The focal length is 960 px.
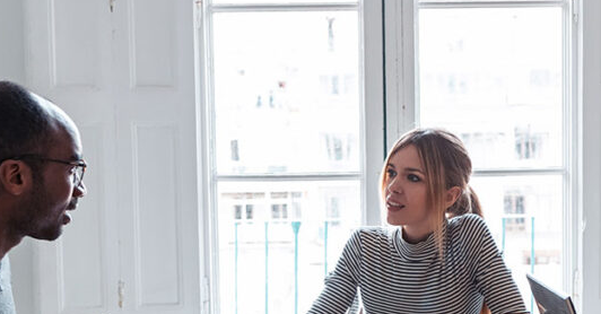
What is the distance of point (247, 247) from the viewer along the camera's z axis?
3626mm

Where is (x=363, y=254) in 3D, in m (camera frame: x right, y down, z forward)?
(0.17, 0.27, 2.63)

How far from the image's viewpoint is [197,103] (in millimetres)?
3418

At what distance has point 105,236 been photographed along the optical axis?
3382mm

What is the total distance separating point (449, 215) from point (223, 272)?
1.16 meters

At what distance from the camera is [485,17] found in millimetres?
3439

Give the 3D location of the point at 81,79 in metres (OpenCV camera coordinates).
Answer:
(-0.75, -0.26, 3.40)

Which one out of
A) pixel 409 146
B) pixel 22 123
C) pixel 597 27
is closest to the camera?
pixel 22 123

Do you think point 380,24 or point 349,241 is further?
point 380,24

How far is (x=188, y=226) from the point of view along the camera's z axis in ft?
11.1

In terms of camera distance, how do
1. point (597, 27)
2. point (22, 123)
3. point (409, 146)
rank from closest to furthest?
point (22, 123) < point (409, 146) < point (597, 27)

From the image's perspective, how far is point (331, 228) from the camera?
11.6 ft

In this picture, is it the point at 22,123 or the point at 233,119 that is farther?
the point at 233,119

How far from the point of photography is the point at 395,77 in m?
3.42

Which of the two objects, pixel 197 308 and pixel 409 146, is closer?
pixel 409 146

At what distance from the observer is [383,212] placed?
333 cm

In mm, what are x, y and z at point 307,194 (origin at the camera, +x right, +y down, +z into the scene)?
(28, 140, 3551)

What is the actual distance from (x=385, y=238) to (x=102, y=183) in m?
1.18

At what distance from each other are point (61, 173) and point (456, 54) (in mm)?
1985

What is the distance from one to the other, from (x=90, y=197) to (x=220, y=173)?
467mm

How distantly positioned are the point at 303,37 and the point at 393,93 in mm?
388

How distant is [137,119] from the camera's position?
3398mm

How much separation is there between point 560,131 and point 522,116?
5.9 inches
